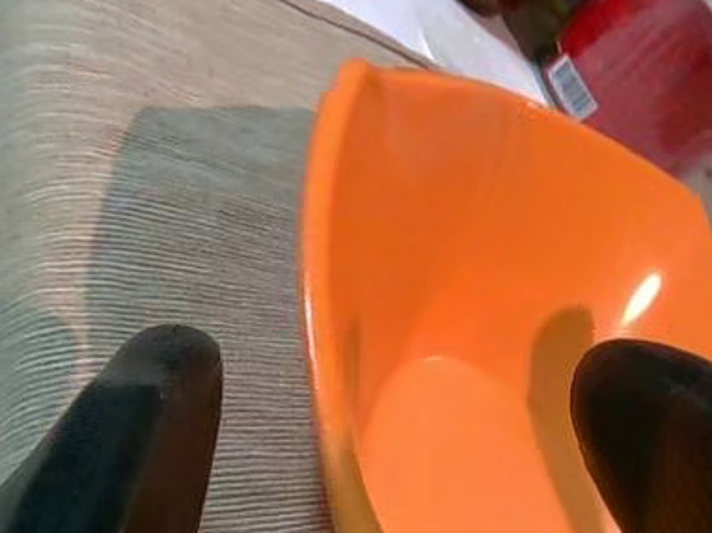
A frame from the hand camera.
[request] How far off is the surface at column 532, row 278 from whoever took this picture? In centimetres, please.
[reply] 22.0 cm.
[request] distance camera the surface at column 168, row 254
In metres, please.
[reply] 0.167 m.
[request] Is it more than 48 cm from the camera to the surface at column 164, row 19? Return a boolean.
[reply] False
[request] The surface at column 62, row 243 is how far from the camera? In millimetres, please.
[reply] 155 mm.
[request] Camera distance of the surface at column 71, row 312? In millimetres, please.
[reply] 147 mm.
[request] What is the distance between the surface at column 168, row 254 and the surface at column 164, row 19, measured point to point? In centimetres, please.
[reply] 7.9 cm.
